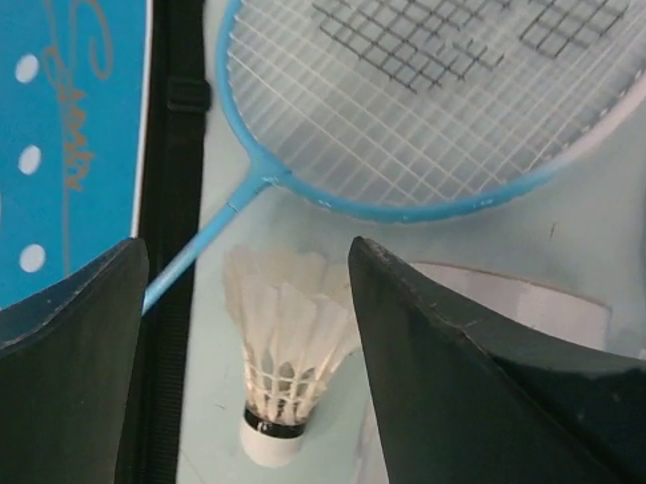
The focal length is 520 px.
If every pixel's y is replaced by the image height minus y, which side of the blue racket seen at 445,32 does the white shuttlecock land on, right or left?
left
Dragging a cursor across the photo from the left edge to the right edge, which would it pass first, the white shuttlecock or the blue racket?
the white shuttlecock
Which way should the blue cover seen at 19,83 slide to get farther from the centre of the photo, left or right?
left
